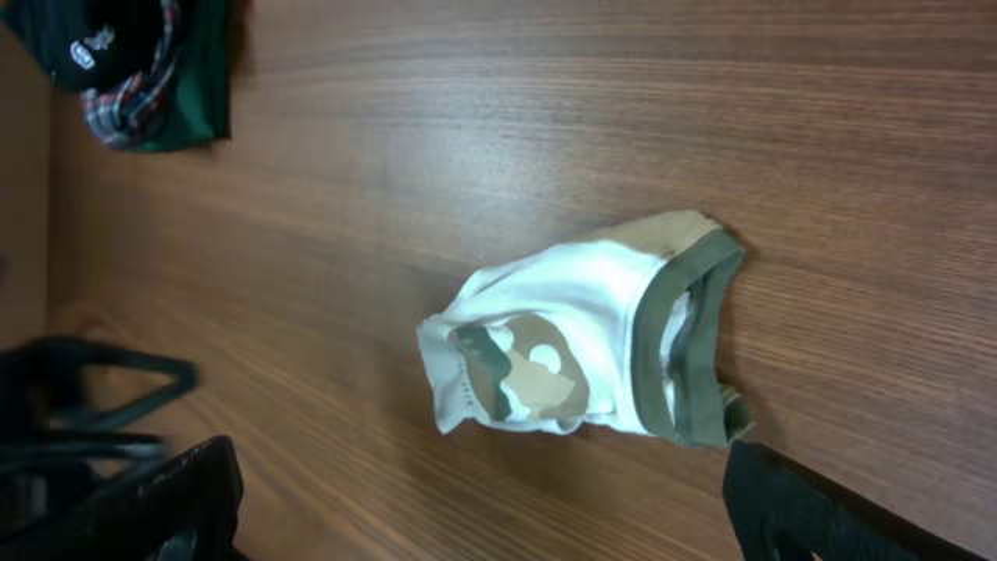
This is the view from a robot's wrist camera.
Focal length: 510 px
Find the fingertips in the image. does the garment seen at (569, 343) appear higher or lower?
higher
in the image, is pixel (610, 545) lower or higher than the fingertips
lower
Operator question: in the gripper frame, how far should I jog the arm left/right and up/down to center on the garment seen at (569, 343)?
right: 0.040 meters, then down: 0.074 meters
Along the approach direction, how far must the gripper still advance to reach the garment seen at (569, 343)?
approximately 0.162 meters
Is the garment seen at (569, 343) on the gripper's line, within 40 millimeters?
no
